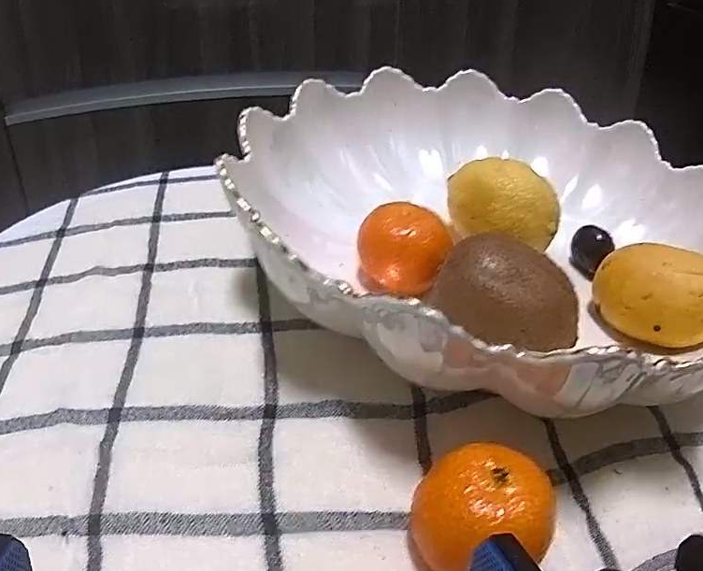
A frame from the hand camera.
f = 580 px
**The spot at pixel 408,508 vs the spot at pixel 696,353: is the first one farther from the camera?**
No

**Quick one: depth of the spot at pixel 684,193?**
313 mm

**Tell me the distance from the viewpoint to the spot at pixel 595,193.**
358 mm

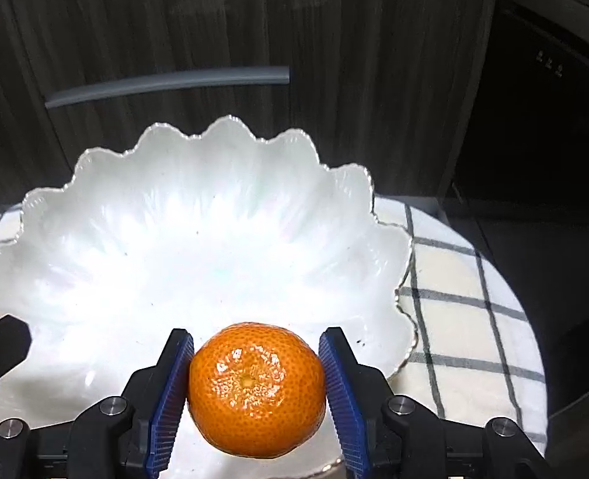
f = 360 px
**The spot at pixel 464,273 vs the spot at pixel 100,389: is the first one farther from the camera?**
Yes

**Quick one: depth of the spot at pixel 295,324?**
236 mm

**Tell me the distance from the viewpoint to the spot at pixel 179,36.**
609 mm

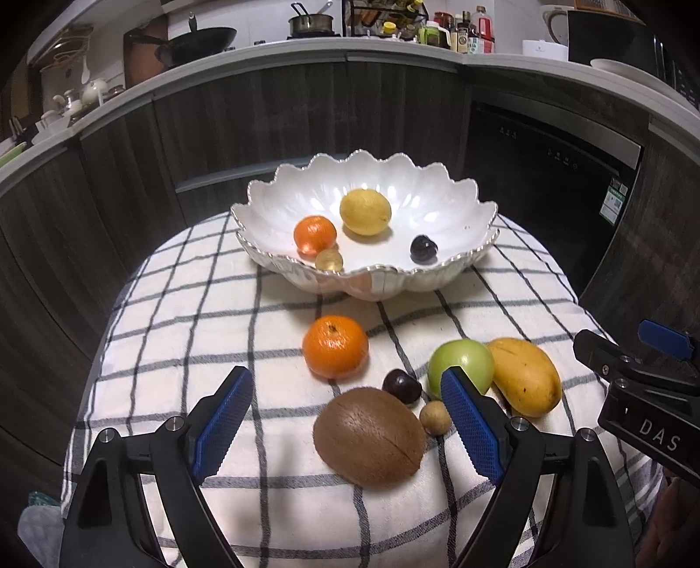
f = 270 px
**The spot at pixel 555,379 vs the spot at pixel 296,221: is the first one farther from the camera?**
No

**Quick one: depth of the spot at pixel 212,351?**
211 mm

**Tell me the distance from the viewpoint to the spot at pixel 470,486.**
130 mm

